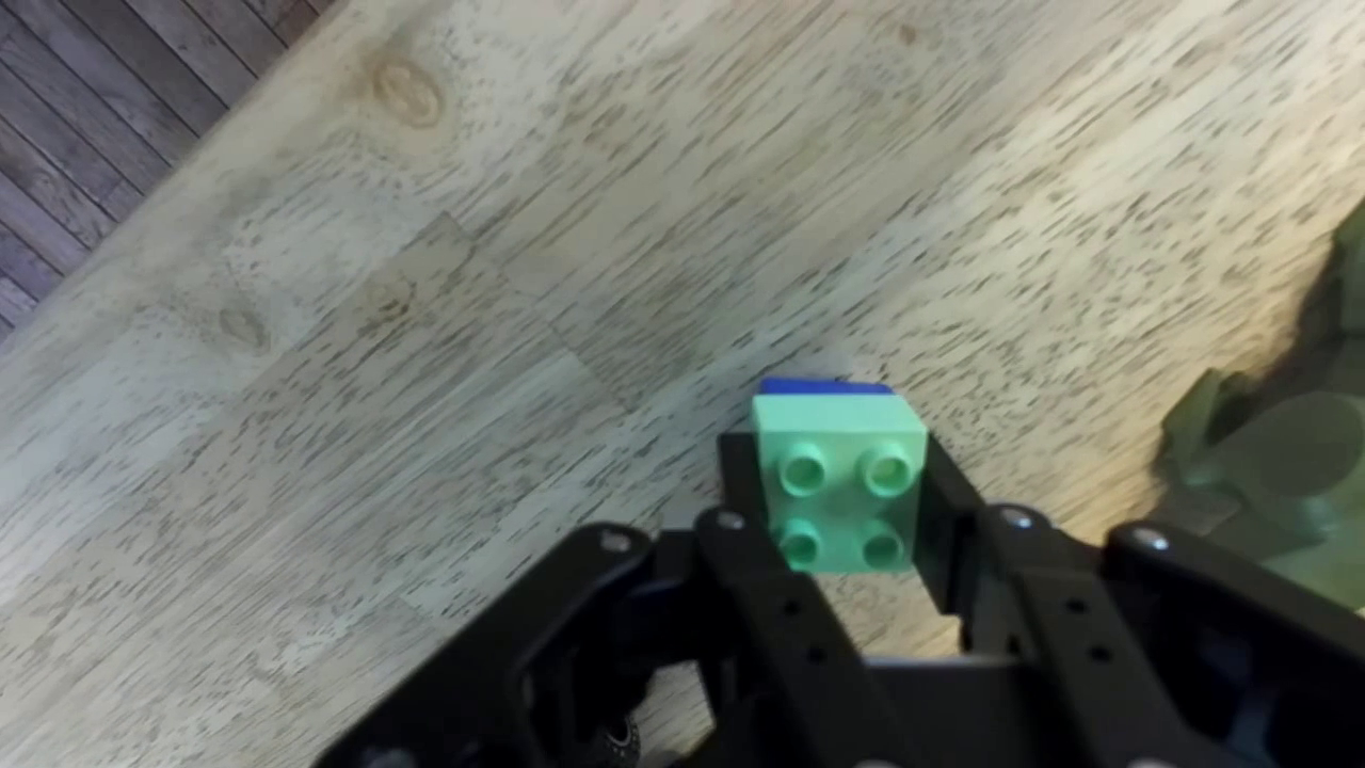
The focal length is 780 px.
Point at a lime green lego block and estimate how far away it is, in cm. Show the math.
Location: (844, 484)
Endpoints: (761, 475), (921, 475)
Size in pixels = 921 - 761 = 160 px
Physical size ≈ 3.1 cm
Distance from the camera = focal length · physical size / size in pixels = 780 · 3.1 / 160 = 15.1 cm
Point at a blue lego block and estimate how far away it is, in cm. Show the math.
Location: (826, 386)
Endpoints: (759, 386), (888, 386)
Size in pixels = 888 - 759 = 129 px
Physical size ≈ 3.0 cm
Distance from the camera = focal length · physical size / size in pixels = 780 · 3.0 / 129 = 18.1 cm
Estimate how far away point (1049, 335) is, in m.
0.185
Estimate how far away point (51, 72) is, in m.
0.973
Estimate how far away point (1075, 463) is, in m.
0.197
